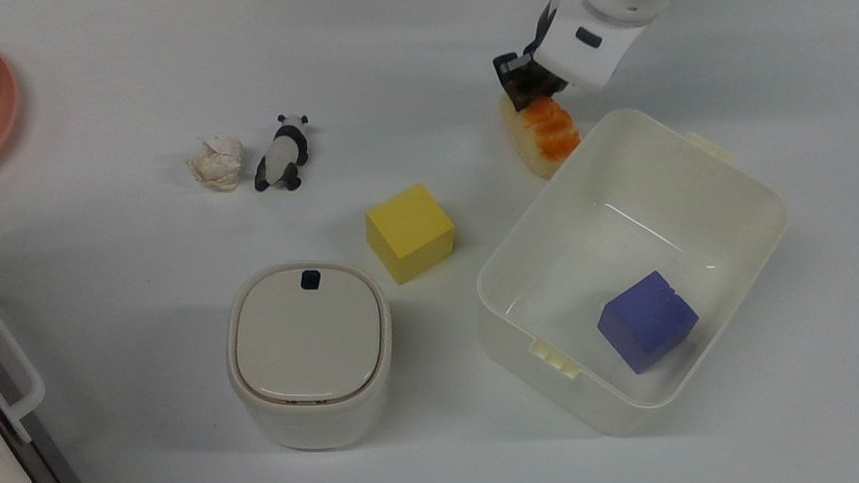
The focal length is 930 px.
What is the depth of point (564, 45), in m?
0.747
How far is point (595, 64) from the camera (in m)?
0.750
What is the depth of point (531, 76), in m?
0.901
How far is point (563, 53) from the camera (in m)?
0.747
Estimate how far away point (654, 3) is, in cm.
72.5
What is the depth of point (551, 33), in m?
0.747
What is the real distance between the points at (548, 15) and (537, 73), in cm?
7.3
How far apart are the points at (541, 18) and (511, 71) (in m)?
0.057
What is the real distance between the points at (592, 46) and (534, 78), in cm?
15.2
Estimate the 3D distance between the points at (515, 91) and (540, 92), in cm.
6.6
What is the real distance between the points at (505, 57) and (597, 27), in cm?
13.2
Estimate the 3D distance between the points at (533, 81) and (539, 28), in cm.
7.5
